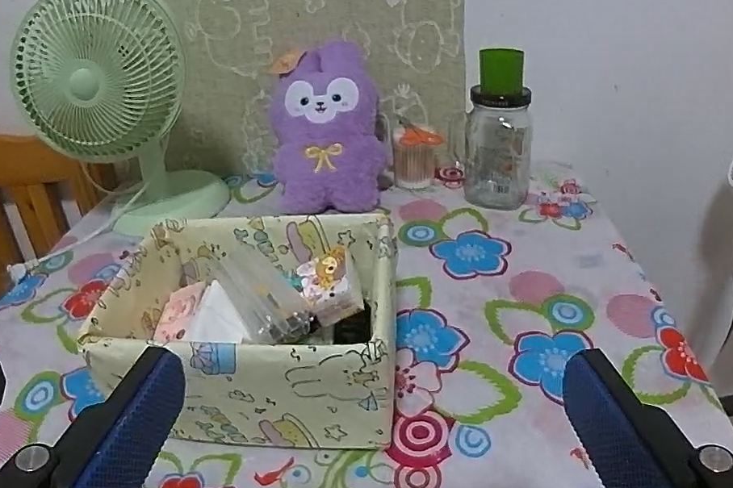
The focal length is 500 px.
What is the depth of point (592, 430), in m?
0.093
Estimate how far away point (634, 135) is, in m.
0.676
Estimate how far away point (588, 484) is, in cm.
25.8
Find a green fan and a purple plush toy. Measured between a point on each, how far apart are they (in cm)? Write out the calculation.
Green fan: pixel (95, 80), depth ≈ 44.3 cm
Purple plush toy: pixel (328, 160), depth ≈ 57.8 cm
Offset across the image ≈ 24.6 cm
Depth offset = 57.8 - 44.3 = 13.5 cm
Distance = √(offset across the image² + depth offset²) = √(24.6² + 13.5²) = 28.1 cm
